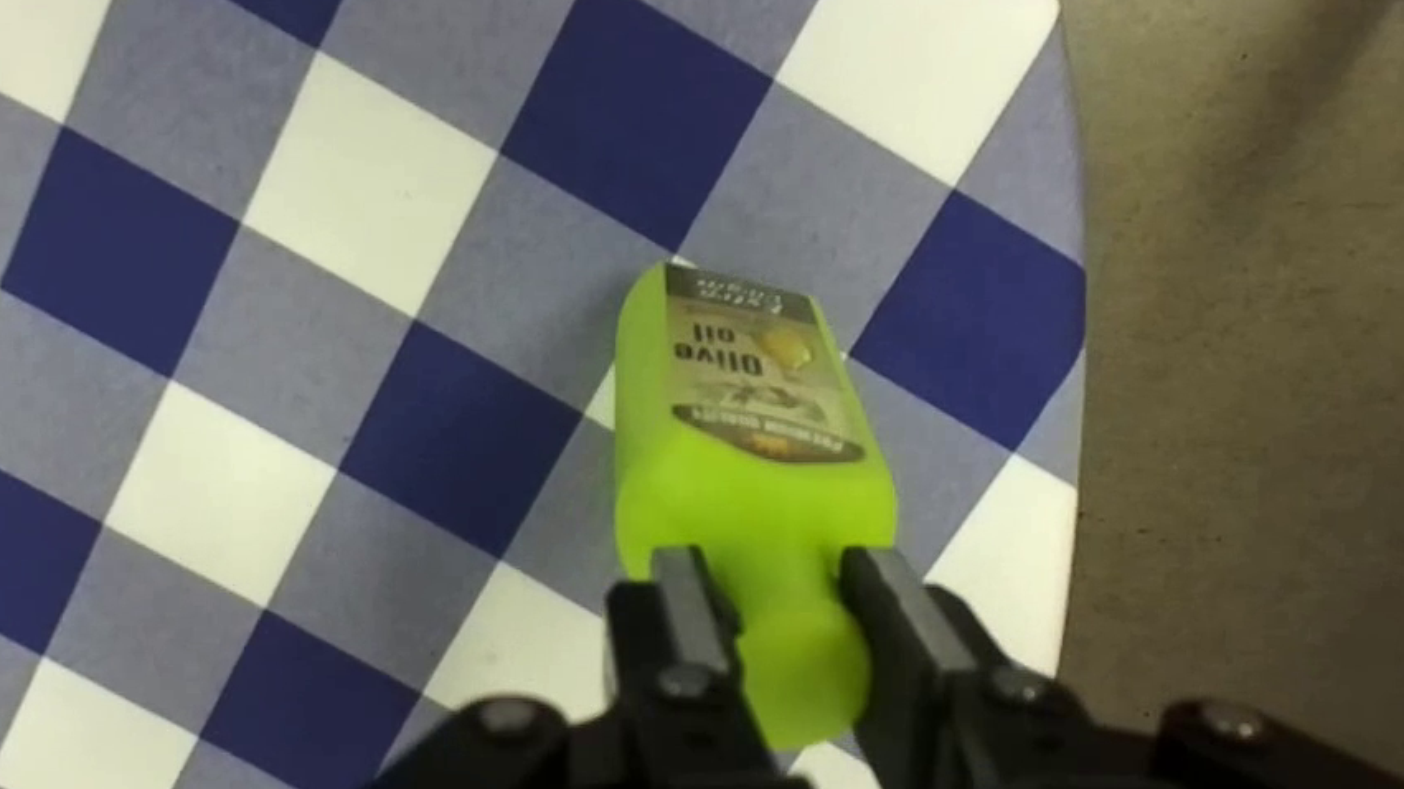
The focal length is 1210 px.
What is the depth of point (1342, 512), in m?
1.018
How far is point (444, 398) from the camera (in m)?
0.273
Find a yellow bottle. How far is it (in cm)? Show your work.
Location: (751, 471)
Opposite edges: (616, 505), (895, 505)
Apparent size = 895 − 616 = 279 px
True size ≈ 4.0 cm
Distance from the camera = focal length × true size ÷ apparent size = 1210 × 4.0 ÷ 279 = 17.3 cm
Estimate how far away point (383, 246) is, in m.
0.264
